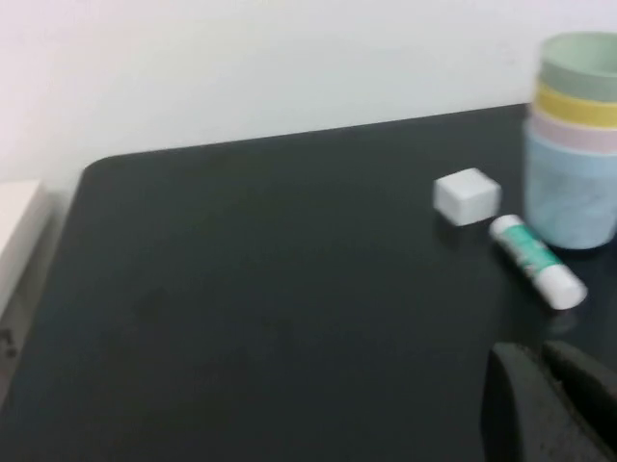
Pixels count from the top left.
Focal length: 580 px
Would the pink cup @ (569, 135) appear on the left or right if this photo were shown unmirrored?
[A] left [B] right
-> [B] right
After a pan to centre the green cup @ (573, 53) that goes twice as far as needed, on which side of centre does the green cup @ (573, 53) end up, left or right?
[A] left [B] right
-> [A] left
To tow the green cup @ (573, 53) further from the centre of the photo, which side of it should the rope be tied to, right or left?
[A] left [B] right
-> [B] right
